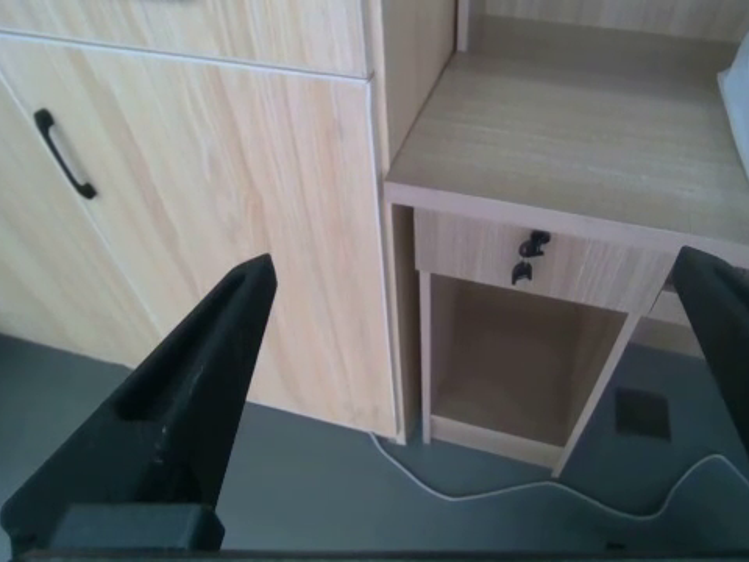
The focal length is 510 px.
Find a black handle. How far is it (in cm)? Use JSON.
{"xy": [44, 119], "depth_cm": 54.5}
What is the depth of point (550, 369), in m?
0.975
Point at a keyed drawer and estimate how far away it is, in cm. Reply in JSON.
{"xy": [603, 273], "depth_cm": 54.4}
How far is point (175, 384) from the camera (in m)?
0.093
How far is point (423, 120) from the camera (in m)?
0.580
